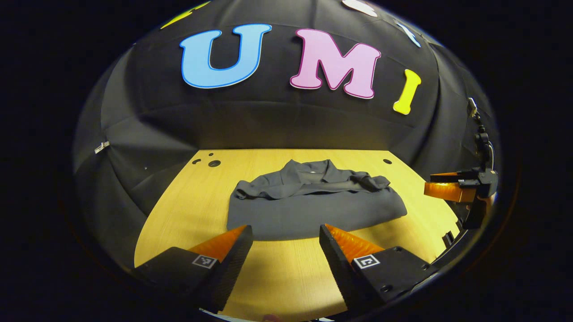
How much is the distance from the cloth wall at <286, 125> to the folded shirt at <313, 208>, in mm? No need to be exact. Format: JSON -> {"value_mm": 366}
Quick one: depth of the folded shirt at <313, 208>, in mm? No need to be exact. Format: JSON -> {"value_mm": 344}
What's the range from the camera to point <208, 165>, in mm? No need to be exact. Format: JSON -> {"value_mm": 518}
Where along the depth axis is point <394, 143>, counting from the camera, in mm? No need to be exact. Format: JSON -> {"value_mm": 653}
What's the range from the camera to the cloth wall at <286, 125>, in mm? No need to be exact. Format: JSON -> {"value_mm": 542}
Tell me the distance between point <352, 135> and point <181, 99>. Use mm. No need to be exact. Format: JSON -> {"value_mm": 736}
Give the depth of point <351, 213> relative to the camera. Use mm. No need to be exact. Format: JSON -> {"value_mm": 313}
